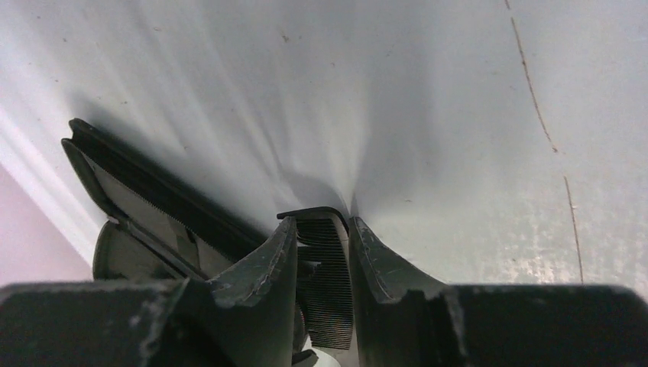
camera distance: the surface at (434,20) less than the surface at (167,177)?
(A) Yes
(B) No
(A) Yes
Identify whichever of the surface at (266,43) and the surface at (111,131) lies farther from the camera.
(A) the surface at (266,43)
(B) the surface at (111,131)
(B) the surface at (111,131)
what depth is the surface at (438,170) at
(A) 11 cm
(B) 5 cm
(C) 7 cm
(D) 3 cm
(A) 11 cm
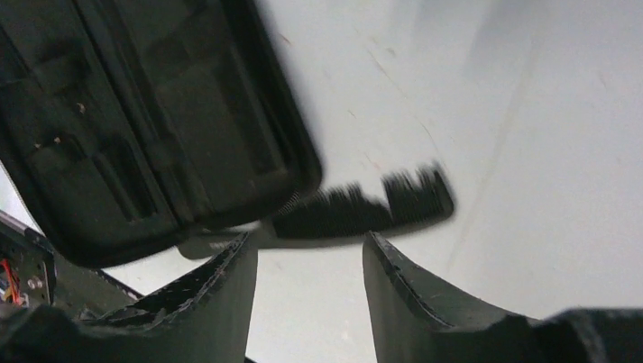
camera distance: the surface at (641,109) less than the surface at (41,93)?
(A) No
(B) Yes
(B) Yes
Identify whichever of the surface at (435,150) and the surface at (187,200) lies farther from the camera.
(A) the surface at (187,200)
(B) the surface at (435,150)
(A) the surface at (187,200)
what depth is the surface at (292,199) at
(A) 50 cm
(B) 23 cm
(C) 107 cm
(B) 23 cm
